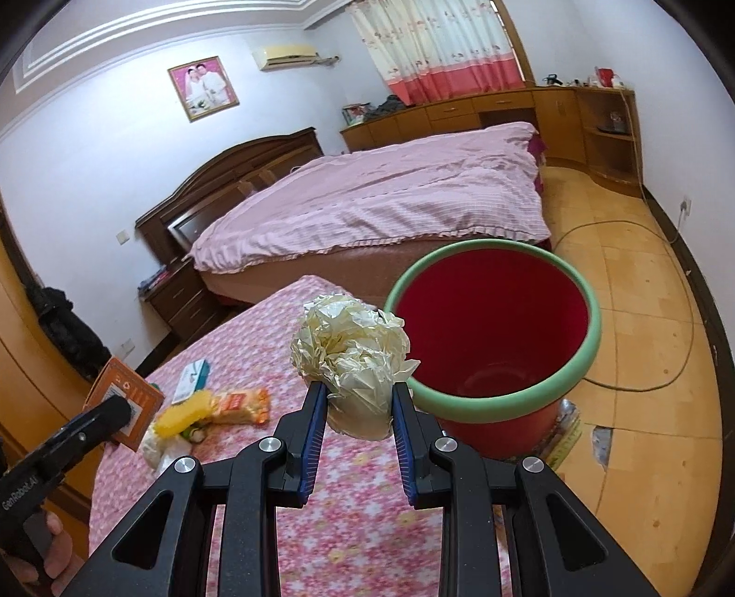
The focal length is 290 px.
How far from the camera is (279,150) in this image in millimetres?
2476

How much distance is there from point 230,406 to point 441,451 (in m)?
0.30

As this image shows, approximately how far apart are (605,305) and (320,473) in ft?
3.80

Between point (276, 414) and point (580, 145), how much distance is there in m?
2.79

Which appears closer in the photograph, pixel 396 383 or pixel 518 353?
pixel 396 383

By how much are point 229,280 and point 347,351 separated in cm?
158.9

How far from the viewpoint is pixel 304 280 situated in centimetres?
53.1

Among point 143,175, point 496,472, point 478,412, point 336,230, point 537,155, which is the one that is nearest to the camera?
point 496,472

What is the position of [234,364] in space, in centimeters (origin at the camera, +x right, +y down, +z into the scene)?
(-20.2, 9.8, 39.8)

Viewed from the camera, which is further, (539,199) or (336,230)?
(336,230)

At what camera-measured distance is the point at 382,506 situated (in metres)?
0.17

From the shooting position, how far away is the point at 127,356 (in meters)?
1.55

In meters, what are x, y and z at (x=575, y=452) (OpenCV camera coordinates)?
(0.551, 0.390, 0.526)

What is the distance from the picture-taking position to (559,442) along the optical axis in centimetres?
33.4

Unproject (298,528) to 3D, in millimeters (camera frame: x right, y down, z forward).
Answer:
(-56, 186, 174)

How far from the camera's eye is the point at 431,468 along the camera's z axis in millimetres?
70

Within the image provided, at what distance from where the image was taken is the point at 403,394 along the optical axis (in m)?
0.10

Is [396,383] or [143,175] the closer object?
[396,383]

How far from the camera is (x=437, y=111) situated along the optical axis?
2447 mm

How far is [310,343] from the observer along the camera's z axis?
11.5 cm

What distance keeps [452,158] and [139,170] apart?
2.16m

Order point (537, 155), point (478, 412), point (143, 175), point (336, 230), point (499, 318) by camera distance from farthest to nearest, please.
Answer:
point (143, 175) > point (537, 155) > point (336, 230) > point (499, 318) > point (478, 412)

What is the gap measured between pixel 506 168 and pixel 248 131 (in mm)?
2405
